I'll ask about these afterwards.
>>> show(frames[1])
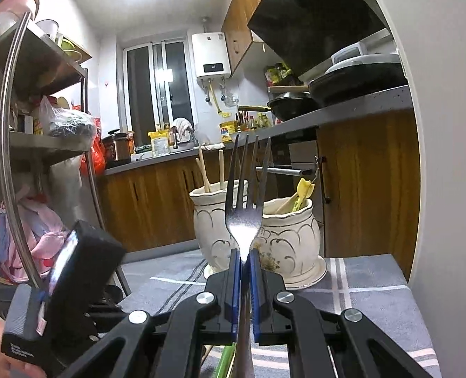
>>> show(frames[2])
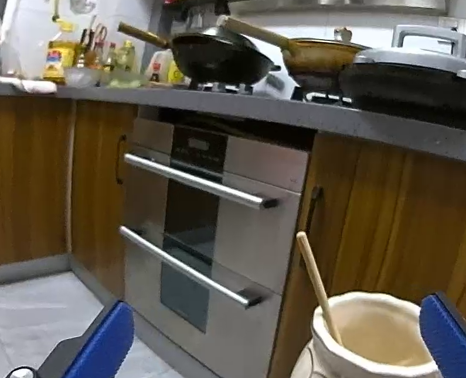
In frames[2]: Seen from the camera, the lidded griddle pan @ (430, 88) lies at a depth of 44.0 cm.
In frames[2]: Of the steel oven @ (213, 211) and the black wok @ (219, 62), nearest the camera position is the steel oven.
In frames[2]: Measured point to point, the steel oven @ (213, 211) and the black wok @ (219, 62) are 56.5 cm apart.
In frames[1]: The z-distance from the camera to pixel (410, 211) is 33.0 cm.
